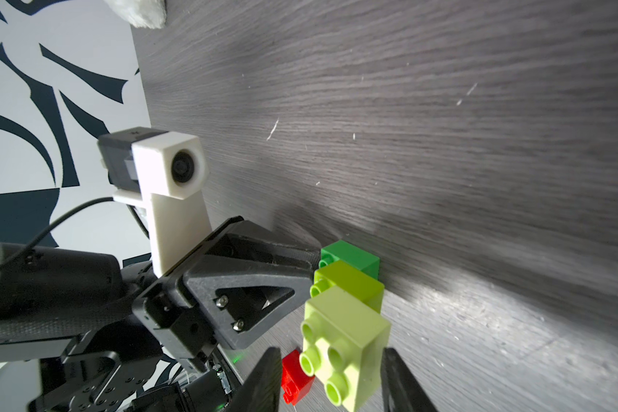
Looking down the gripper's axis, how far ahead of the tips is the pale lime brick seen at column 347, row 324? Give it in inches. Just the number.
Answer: 0.3
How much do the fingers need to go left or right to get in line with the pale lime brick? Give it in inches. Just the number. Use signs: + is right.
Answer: 0.1
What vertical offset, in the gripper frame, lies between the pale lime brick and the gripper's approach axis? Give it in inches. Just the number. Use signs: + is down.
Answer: -0.3
